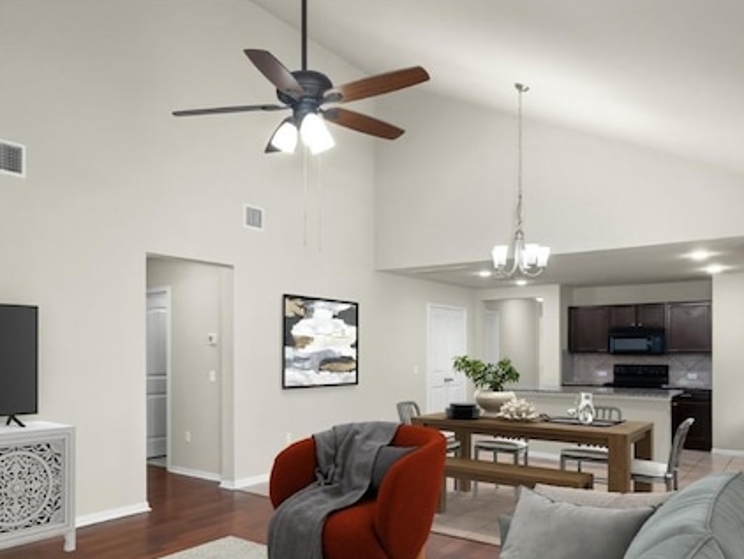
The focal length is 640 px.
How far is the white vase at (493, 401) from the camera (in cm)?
530.9
